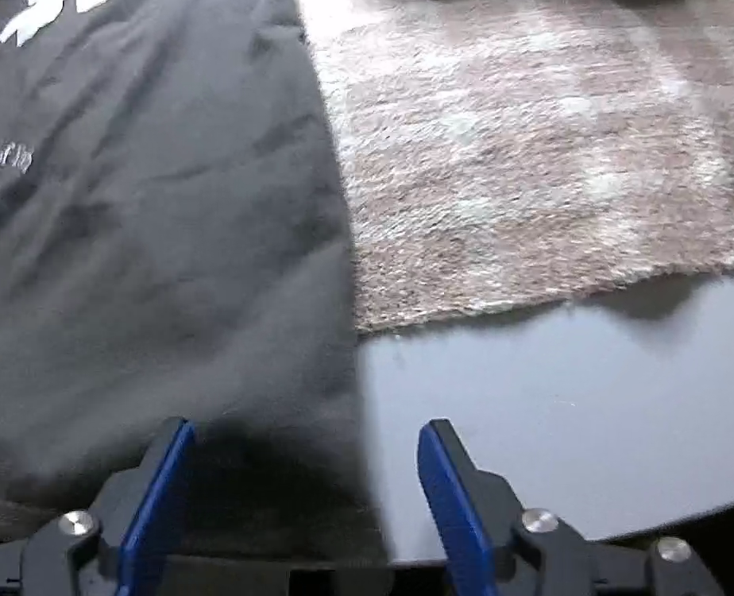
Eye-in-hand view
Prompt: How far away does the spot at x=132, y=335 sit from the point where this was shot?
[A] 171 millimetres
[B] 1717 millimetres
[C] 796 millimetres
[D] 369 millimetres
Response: A

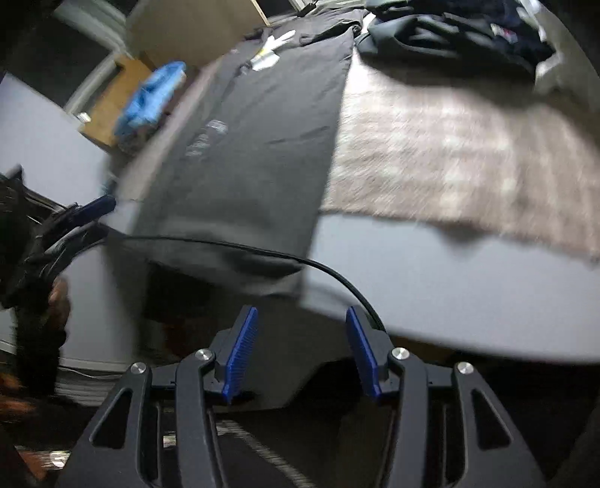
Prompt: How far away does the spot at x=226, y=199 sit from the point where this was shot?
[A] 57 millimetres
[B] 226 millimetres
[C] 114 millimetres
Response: B

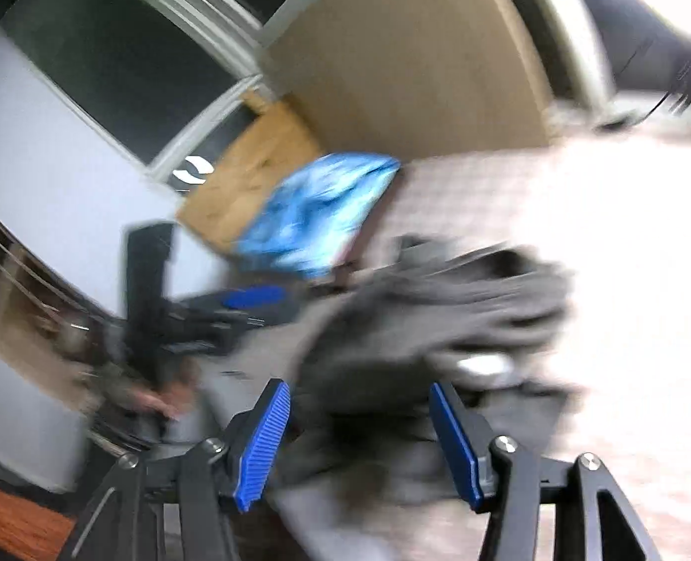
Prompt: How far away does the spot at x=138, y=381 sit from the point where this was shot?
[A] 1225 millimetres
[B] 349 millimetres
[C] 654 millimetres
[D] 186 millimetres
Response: D

